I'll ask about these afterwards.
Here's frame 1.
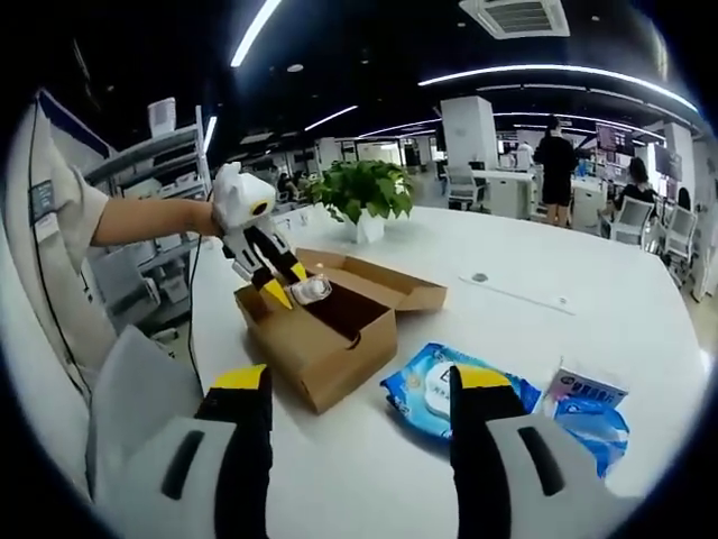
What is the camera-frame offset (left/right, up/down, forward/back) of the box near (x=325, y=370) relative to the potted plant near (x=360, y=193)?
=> left by 4.0 centimeters, then down by 34.5 centimeters, then back by 47.8 centimeters
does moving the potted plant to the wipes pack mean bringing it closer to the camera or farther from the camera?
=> closer
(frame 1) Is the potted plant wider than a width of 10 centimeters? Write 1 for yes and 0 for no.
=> 1
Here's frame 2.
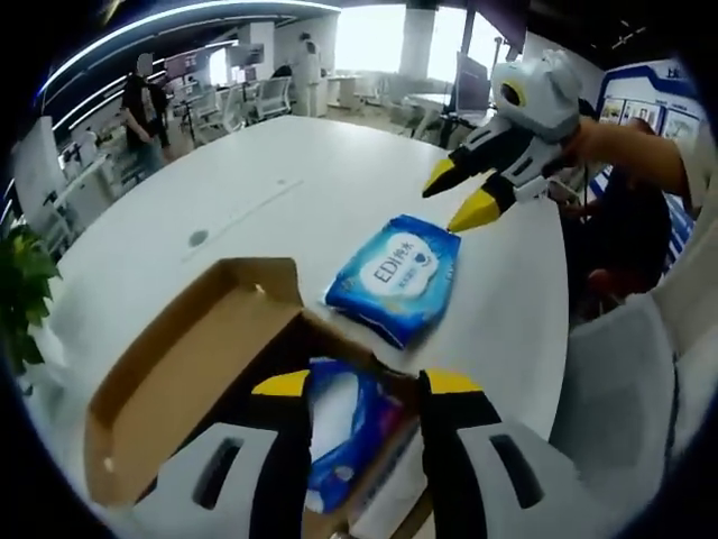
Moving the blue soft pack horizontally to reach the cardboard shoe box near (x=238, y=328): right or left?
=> left
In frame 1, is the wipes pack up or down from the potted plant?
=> down
